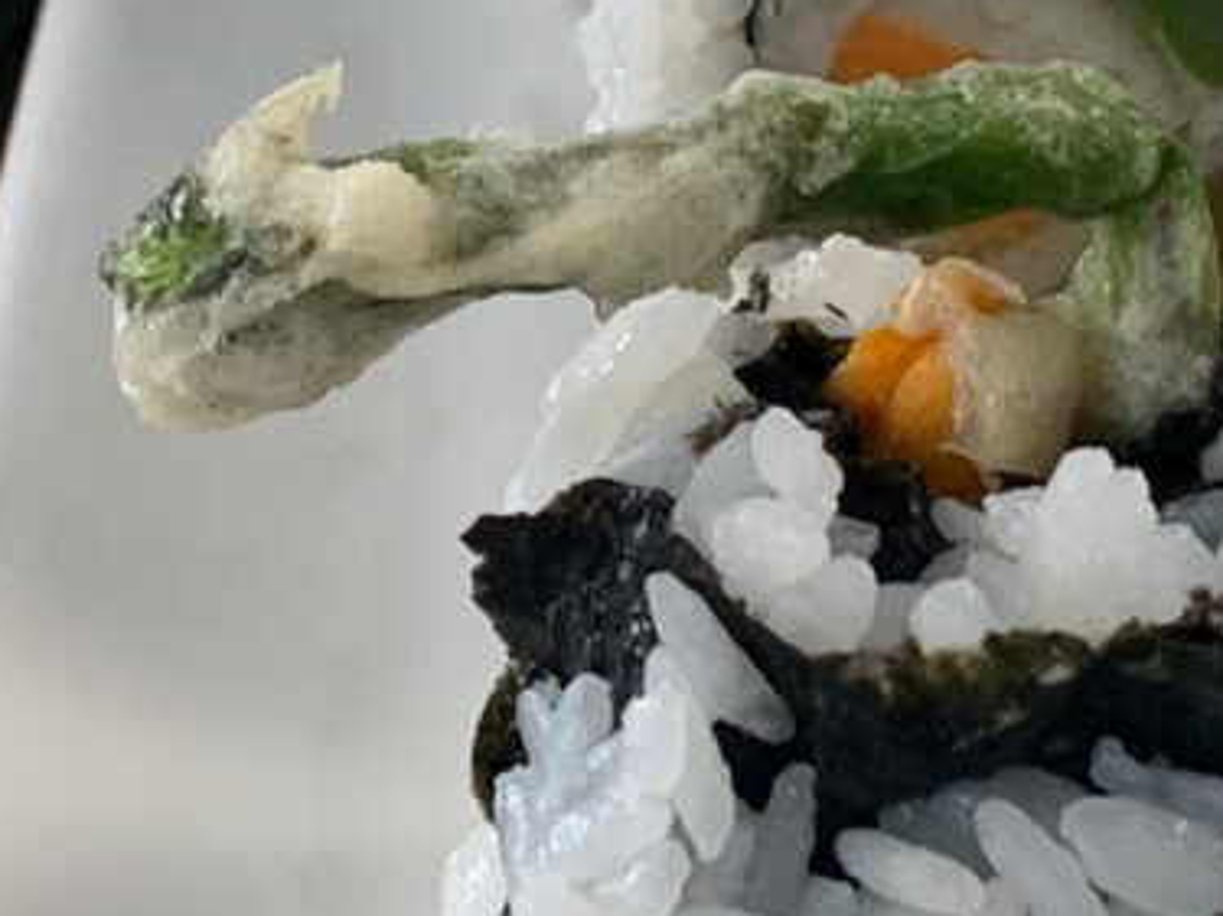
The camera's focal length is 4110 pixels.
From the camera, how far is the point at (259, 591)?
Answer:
24.5 cm
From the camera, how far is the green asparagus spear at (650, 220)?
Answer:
18.7 cm
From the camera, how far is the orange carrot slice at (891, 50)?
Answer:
24.9 cm
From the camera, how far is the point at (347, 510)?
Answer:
25.4 cm
